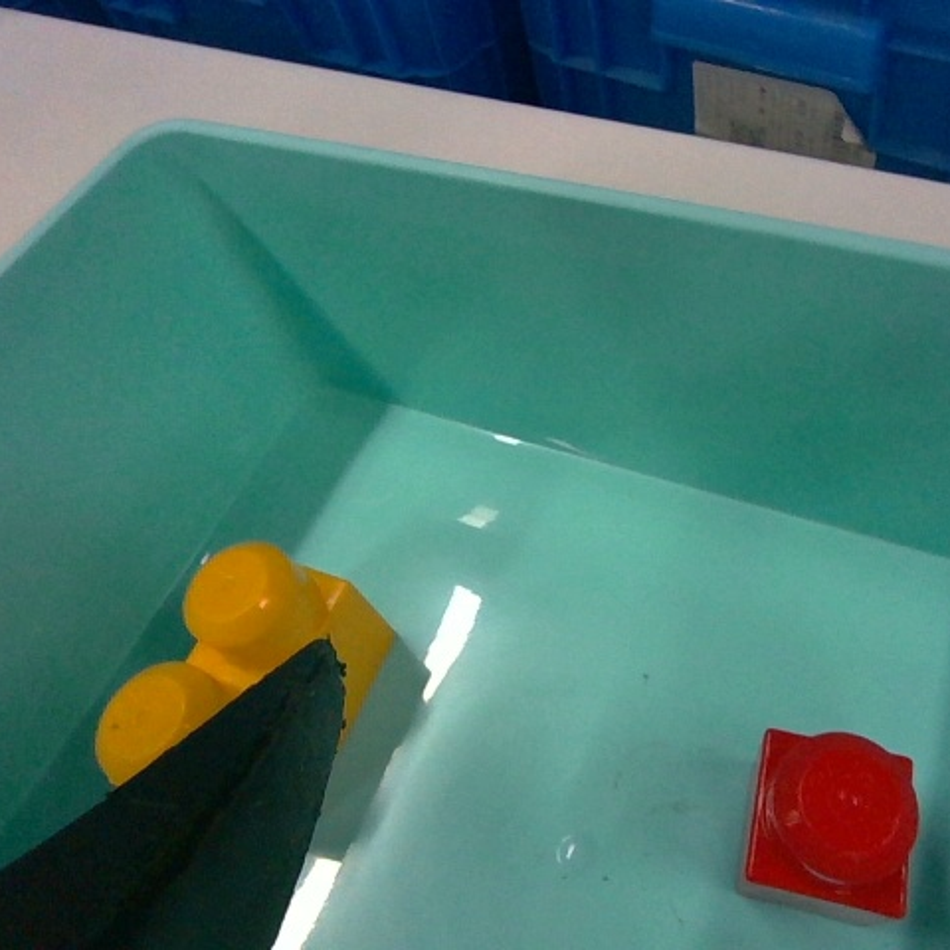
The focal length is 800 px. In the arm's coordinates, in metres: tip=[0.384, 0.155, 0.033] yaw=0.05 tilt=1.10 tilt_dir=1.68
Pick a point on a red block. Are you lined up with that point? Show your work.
Red block: pixel (836, 820)
Going straight down, the gripper lands at: (682, 838)
Error right in the picture ≈ 0.029 m
Error up in the picture ≈ -0.006 m (measured parallel to the ground, though from here the point appears above the landing spot)
Picture right, in the arm's axes = (cos(yaw), sin(yaw)) = (cos(0.05), sin(0.05)) = (0.999, 0.050)
Picture up, in the arm's axes = (-sin(yaw), cos(yaw)) = (-0.050, 0.999)
Move = error right × picture right + error up × picture up = 0.029 × (0.999, 0.050) + (-0.006) × (-0.050, 0.999) = (0.029, -0.005) m
Goal = tip + move = (0.384, 0.155) + (0.029, -0.005) = (0.413, 0.150) m
Distance to move = √(0.029² + (-0.005)²) = 0.029 m
Lined up (within 0.02 m)? 0.029 ≥ 0.02, so no
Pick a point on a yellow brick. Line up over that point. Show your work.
Yellow brick: pixel (250, 642)
Going straight down, the gripper lands at: (682, 838)
Error right in the picture ≈ -0.094 m
Error up in the picture ≈ 0.033 m
Picture right, in the arm's axes = (cos(yaw), sin(yaw)) = (cos(0.05), sin(0.05)) = (0.999, 0.050)
Picture up, in the arm's axes = (-sin(yaw), cos(yaw)) = (-0.050, 0.999)
Move = error right × picture right + error up × picture up = -0.094 × (0.999, 0.050) + 0.033 × (-0.050, 0.999) = (-0.096, 0.028) m
Goal = tip + move = (0.384, 0.155) + (-0.096, 0.028) = (0.288, 0.183) m
Distance to move = √((-0.096)² + 0.028²) = 0.100 m
Lined up already (within 0.02 m)? 0.100 ≥ 0.02, so no
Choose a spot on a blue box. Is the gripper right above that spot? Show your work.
Blue box: pixel (604, 297)
Going straight down, the gripper lands at: (682, 838)
Error right in the picture ≈ -0.013 m
Error up in the picture ≈ 0.110 m
Picture right, in the arm's axes = (cos(yaw), sin(yaw)) = (cos(0.05), sin(0.05)) = (0.999, 0.050)
Picture up, in the arm's axes = (-sin(yaw), cos(yaw)) = (-0.050, 0.999)
Move = error right × picture right + error up × picture up = -0.013 × (0.999, 0.050) + 0.110 × (-0.050, 0.999) = (-0.018, 0.109) m
Goal = tip + move = (0.384, 0.155) + (-0.018, 0.109) = (0.366, 0.264) m
Distance to move = √((-0.018)² + 0.109²) = 0.110 m
Lined up (within 0.02 m)? 0.110 ≥ 0.02, so no
